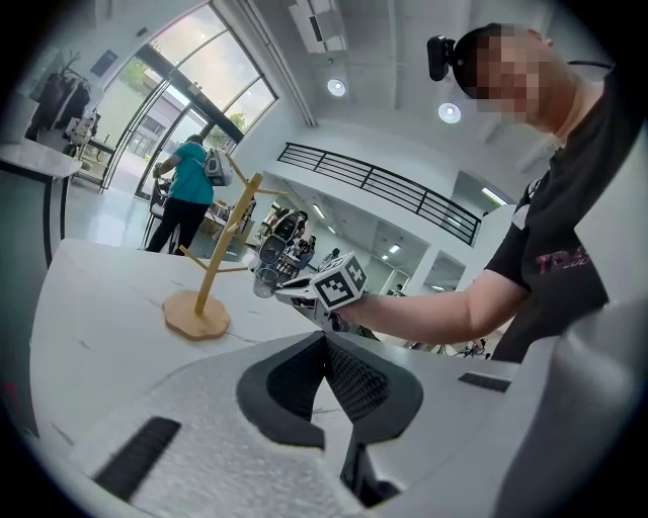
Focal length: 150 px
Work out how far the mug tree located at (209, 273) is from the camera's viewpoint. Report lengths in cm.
27.3
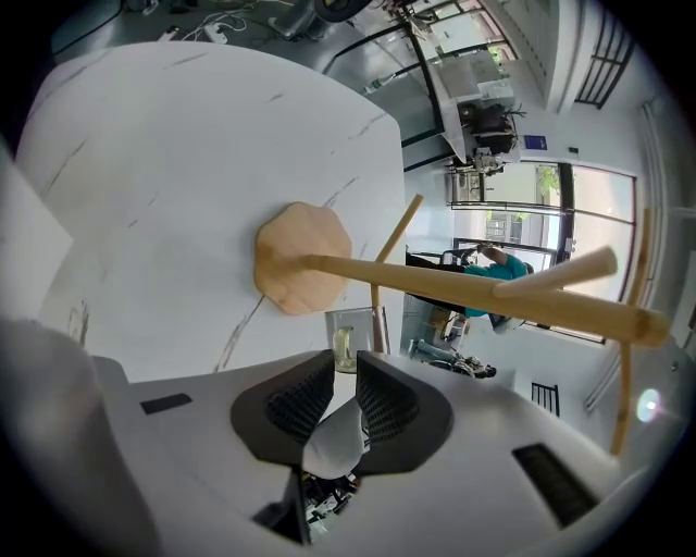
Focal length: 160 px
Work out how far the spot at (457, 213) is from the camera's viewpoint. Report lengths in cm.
325.6
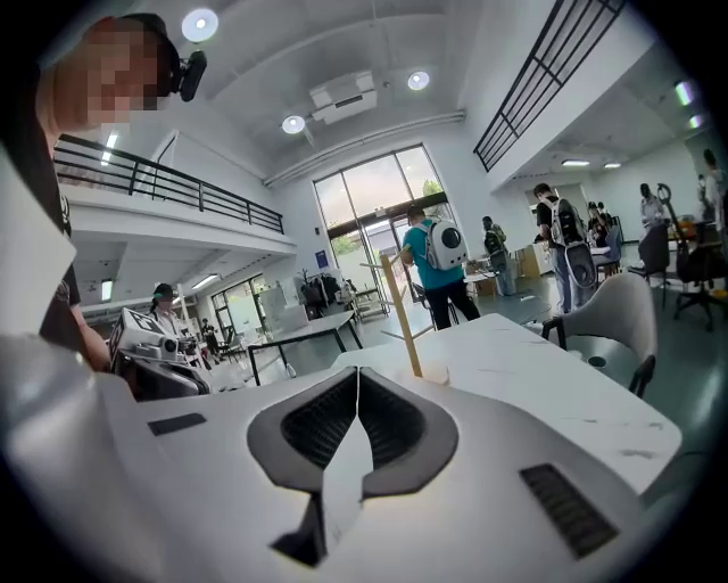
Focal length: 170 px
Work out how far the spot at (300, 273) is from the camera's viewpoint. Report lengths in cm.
456.5
